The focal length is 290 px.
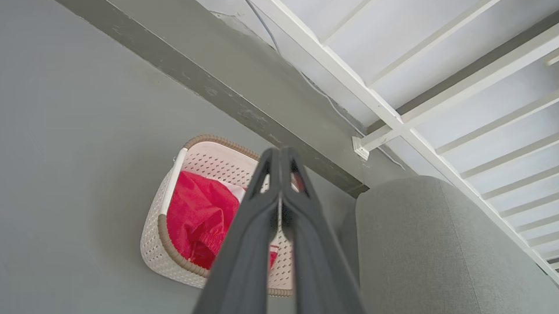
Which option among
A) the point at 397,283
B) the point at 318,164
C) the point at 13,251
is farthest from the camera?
the point at 318,164

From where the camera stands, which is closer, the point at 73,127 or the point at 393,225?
the point at 73,127

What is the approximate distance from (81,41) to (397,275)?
0.812 meters

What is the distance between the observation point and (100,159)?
0.490 m

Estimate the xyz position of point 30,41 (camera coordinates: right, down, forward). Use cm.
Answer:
(-46.7, -21.7, 48.8)

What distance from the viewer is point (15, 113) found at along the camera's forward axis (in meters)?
0.425

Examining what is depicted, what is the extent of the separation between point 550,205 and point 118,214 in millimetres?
1578

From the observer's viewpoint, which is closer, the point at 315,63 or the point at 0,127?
the point at 0,127

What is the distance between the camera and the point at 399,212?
2.181 feet

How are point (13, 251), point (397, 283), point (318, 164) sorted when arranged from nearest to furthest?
1. point (13, 251)
2. point (397, 283)
3. point (318, 164)

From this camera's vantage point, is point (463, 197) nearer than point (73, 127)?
No

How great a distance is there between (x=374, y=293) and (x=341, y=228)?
10.10 inches

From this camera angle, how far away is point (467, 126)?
1104 millimetres

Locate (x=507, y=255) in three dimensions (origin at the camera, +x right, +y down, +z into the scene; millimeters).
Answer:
(497, 215, 628)

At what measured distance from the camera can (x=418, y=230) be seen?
1.995 feet

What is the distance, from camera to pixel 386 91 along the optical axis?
3.603 ft

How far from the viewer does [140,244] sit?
0.460m

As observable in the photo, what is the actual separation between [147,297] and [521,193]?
55.34 inches

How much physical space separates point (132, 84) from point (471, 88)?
0.895 meters

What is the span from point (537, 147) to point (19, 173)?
1397 millimetres

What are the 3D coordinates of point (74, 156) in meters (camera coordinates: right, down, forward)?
(-0.345, -0.001, 0.462)

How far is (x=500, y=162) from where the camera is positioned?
1.044 meters

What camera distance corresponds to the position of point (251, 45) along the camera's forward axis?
2.906ft
